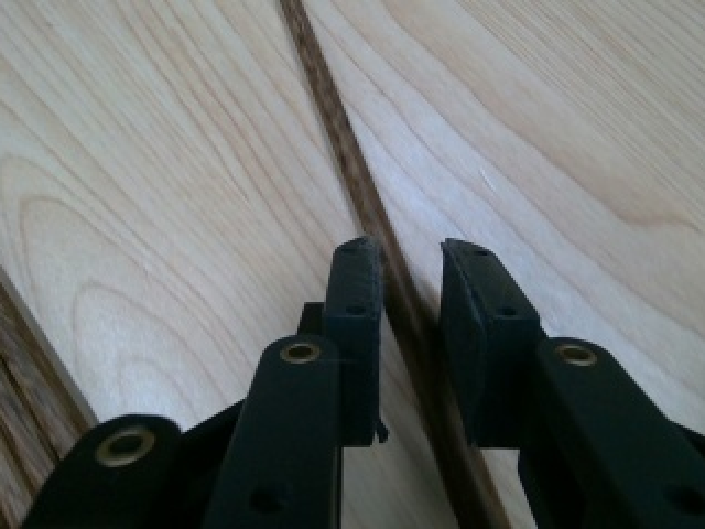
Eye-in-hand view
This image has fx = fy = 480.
The distance between the lens and the spot at pixel column 155, row 287 is 11.6 cm.
For the spot at pixel column 659, row 400 versus the spot at pixel column 349, row 84, closer to the camera is the spot at pixel column 659, row 400.
Comparing how far the spot at pixel column 250, row 102 and the spot at pixel column 681, row 336 are from the camera, the nearer is the spot at pixel column 681, row 336.
Straight-line distance, the spot at pixel column 155, row 287 to the spot at pixel column 250, row 102: 5.6 cm.
The spot at pixel column 703, row 126 appears at a camera distance of 12.8 cm.
